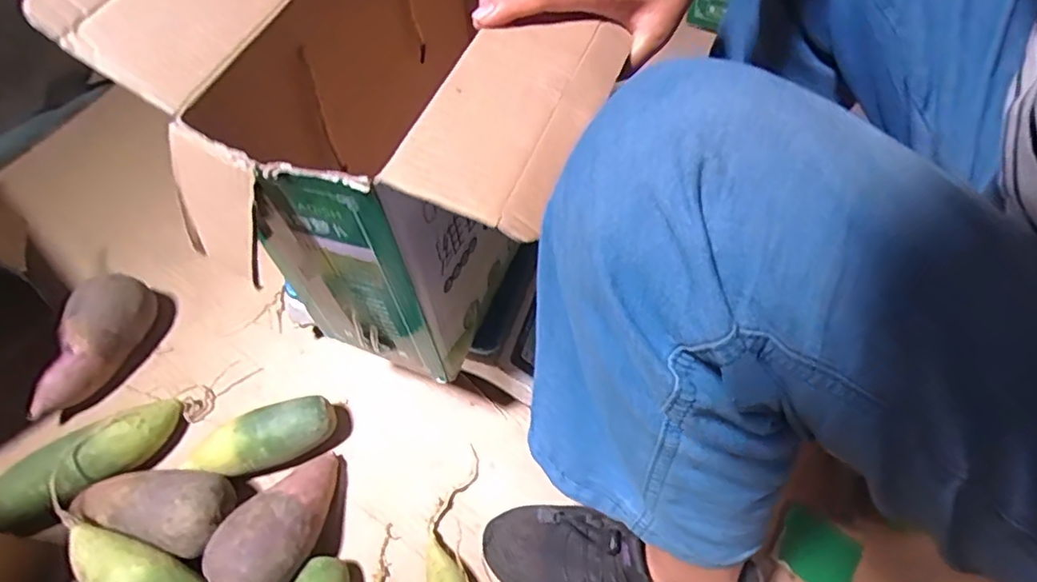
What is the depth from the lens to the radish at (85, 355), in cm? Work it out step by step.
Edges: (111, 273), (37, 419)
Actual size across the view ≈ 17.7 cm
Size in pixels = √((111 − 37)² + (419 − 273)²) = 164 px
Focal length ≈ 600 px
Distance = focal length × actual size ÷ size in pixels = 600 × 17.7 ÷ 164 = 64.8 cm
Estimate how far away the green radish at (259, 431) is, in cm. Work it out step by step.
Edges: (180, 465), (337, 420)
Actual size across the view ≈ 16.3 cm
Size in pixels = √((337 − 180)² + (465 − 420)²) = 163 px
Distance = focal length × actual size ÷ size in pixels = 600 × 16.3 ÷ 163 = 60.0 cm
